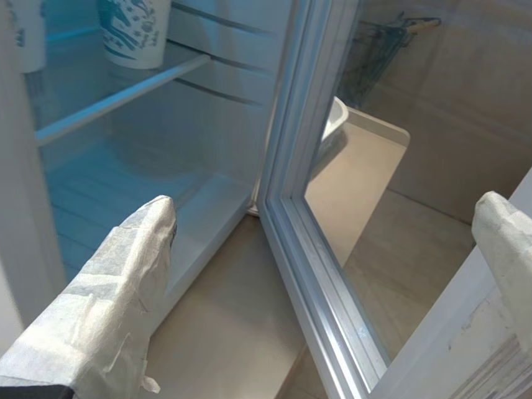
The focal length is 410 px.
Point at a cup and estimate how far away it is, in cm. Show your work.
Position in the image: (134, 31)
Edges: (102, 34), (166, 34)
Apparent size = 166 - 102 = 64 px
Physical size: about 5.5 cm
Depth = focal length * physical size / apparent size = 410 * 5.5 / 64 = 35.2 cm
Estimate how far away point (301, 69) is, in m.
0.422
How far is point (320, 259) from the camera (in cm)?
49.8
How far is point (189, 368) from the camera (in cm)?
40.2
